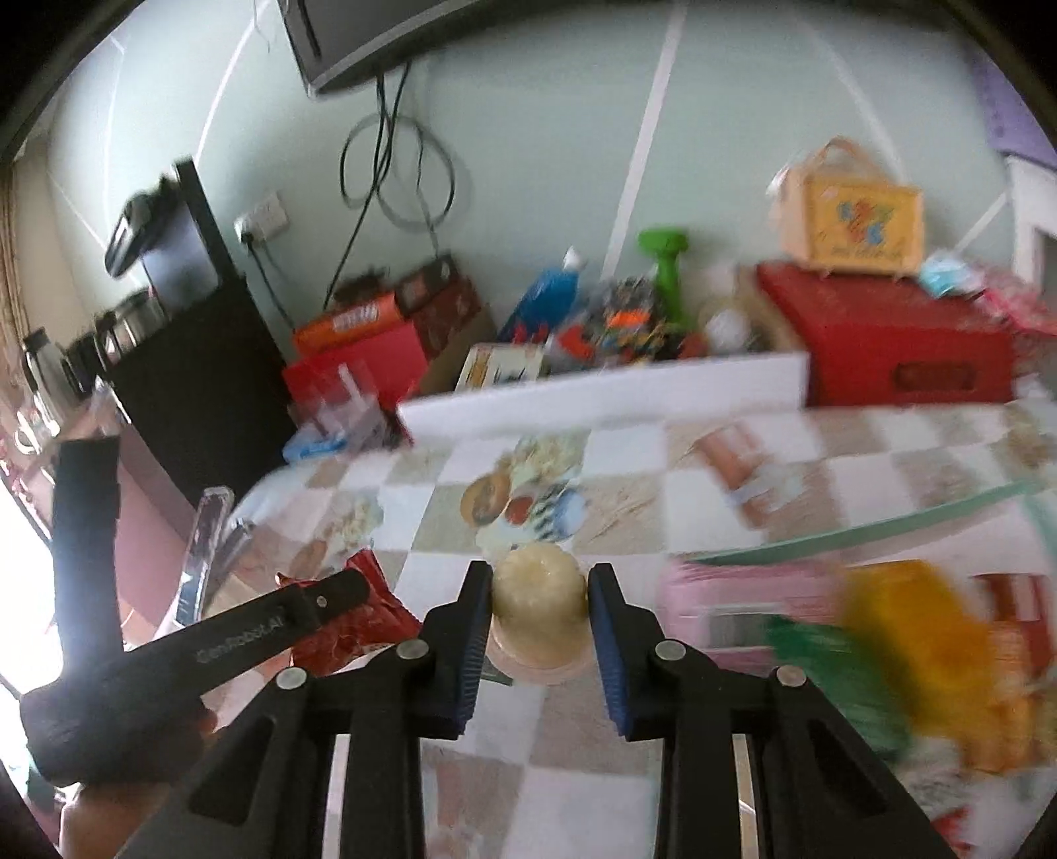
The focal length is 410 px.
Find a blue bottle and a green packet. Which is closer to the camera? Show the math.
Blue bottle: at (548, 302), depth ≈ 54.9 cm
Green packet: at (838, 666), depth ≈ 10.6 cm
Depths: 10.6 < 54.9
Answer: green packet
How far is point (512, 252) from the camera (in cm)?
58.6
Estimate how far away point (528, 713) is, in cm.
18.5
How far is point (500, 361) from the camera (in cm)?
49.5
